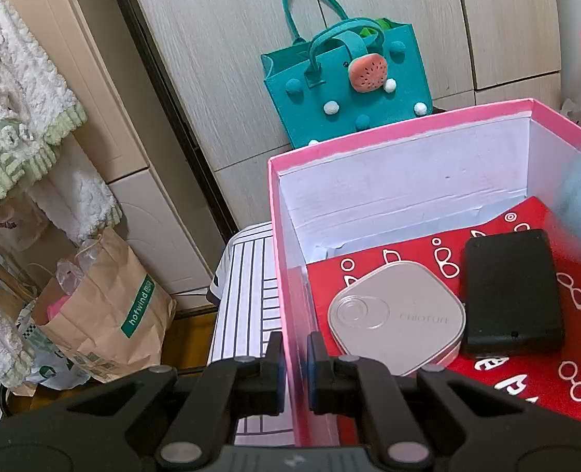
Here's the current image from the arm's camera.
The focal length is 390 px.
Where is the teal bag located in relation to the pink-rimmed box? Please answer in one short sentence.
The teal bag is behind the pink-rimmed box.
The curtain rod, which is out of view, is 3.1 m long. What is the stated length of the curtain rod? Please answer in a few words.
3.1 m
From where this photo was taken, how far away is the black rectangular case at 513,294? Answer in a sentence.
From the viewpoint of this photo, the black rectangular case at 513,294 is 0.204 metres away.
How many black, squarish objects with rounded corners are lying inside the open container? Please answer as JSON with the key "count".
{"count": 1}
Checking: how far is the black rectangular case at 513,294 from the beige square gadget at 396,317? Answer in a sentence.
The Euclidean distance from the black rectangular case at 513,294 to the beige square gadget at 396,317 measures 0.075 metres.
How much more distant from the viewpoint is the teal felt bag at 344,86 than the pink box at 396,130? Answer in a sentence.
The range offset of the teal felt bag at 344,86 beyond the pink box at 396,130 is 0.411 metres.
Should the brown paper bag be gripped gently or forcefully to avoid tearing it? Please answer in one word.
Gently
